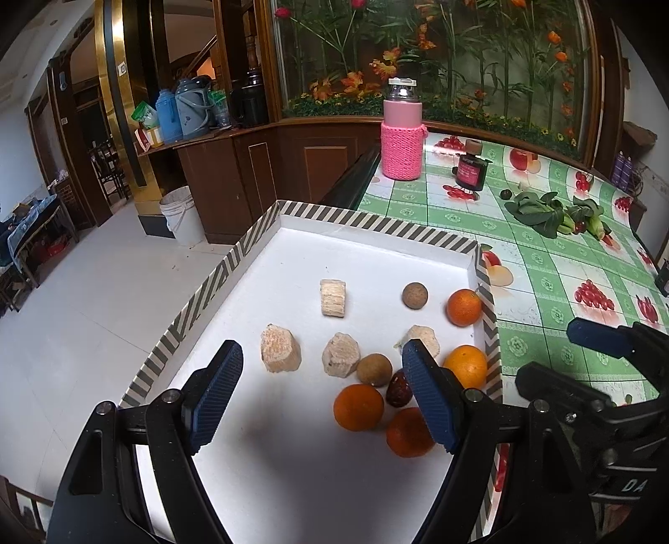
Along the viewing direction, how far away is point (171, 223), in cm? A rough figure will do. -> 155 cm
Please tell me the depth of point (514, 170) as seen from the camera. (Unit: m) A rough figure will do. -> 0.44 m
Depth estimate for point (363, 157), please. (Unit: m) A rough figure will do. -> 0.53 m
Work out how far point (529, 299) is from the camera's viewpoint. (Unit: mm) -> 209 mm
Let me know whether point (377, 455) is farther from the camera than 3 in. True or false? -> true
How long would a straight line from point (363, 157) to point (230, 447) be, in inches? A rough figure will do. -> 22 in
